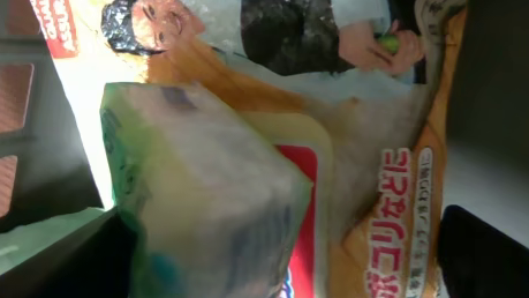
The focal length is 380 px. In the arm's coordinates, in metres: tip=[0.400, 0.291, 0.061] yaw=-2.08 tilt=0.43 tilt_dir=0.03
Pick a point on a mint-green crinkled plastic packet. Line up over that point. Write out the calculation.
Mint-green crinkled plastic packet: pixel (213, 193)
Spot straight below the gripper: (280, 228)
Error right in the image ≈ -0.007 m
Error up in the image ≈ 0.018 m
Image right, in the arm's axes = (cos(yaw), sin(yaw)) = (cos(-2.08), sin(-2.08)) = (-0.487, -0.873)
Image up, in the arm's axes = (-sin(yaw), cos(yaw)) = (0.873, -0.487)
Move = error right × image right + error up × image up = -0.007 × (-0.487, -0.873) + 0.018 × (0.873, -0.487) = (0.019, -0.003) m
Goal = tip + move = (0.400, 0.291) + (0.019, -0.003) = (0.419, 0.288) m
Distance to move = √(0.019² + (-0.003)²) = 0.019 m
Already lined up (within 0.02 m)? 0.019 < 0.02, so yes
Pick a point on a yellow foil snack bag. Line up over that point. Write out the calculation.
Yellow foil snack bag: pixel (285, 7)
Spot straight below the gripper: (280, 228)
Error right in the image ≈ 0.001 m
Error up in the image ≈ 0.056 m
Image right, in the arm's axes = (cos(yaw), sin(yaw)) = (cos(-2.08), sin(-2.08)) = (-0.487, -0.873)
Image up, in the arm's axes = (-sin(yaw), cos(yaw)) = (0.873, -0.487)
Move = error right × image right + error up × image up = 0.001 × (-0.487, -0.873) + 0.056 × (0.873, -0.487) = (0.048, -0.028) m
Goal = tip + move = (0.400, 0.291) + (0.048, -0.028) = (0.448, 0.263) m
Distance to move = √(0.048² + (-0.028)²) = 0.056 m
Already lined up (within 0.02 m)? 0.056 ≥ 0.02, so no
